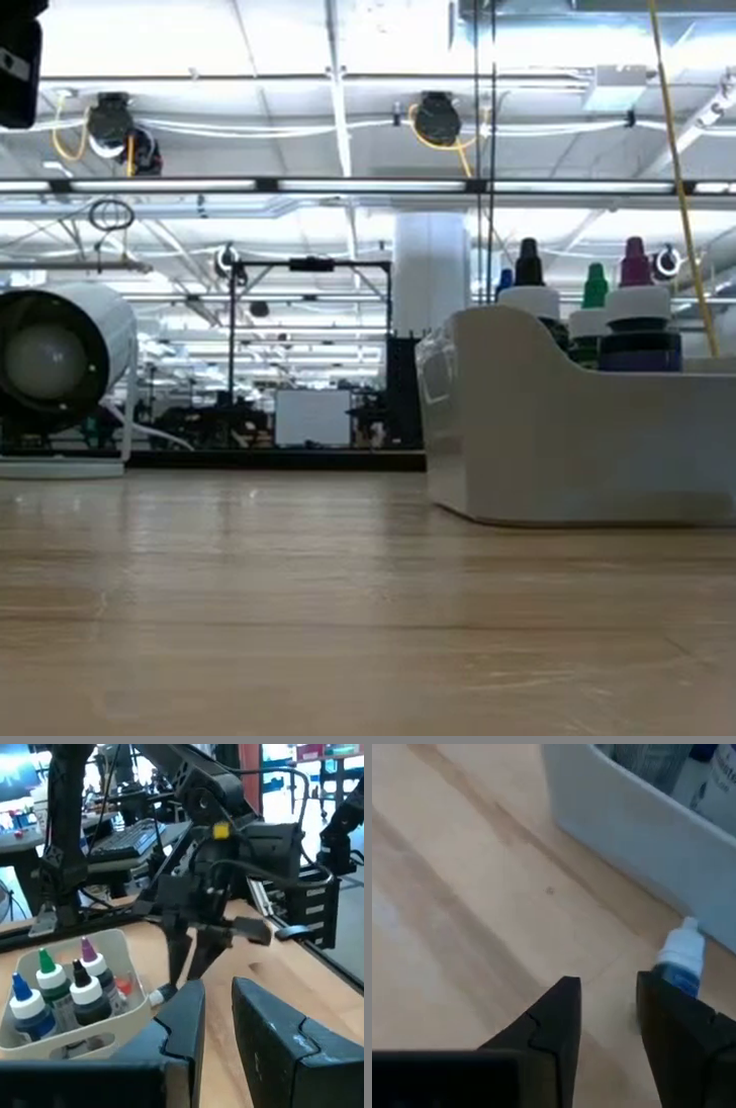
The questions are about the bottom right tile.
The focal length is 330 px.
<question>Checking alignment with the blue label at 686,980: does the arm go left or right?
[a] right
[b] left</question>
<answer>a</answer>
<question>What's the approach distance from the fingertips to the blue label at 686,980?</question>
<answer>0.4 inches</answer>
